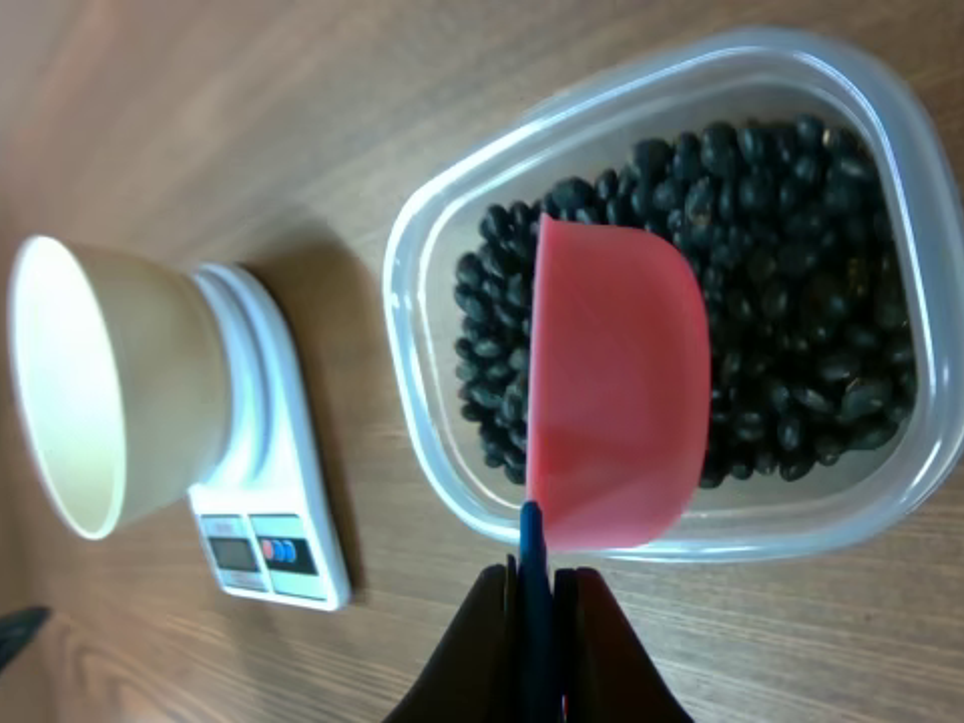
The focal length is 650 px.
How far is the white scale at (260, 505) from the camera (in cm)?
40.7
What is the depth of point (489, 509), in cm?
20.5
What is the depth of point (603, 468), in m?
0.11
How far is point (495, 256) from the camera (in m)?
0.21
